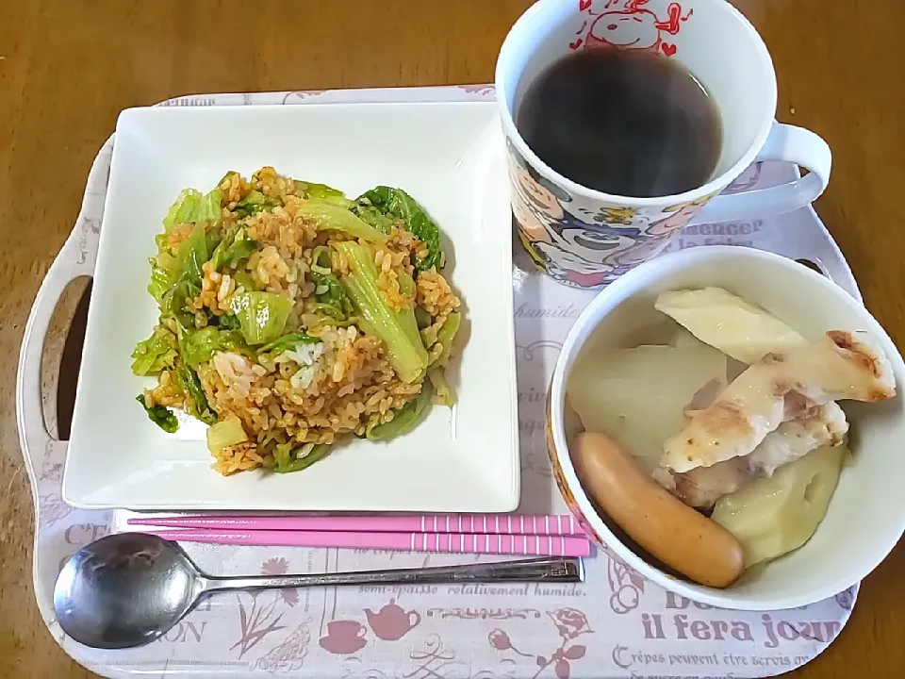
- The sausage or the spoon handle @ (416, 574) bigger?
- the spoon handle
- I'm about to grab the white square plate. How wide is it?
- 0.178 meters
- please estimate depth for the metal spoon
- 0.458 meters
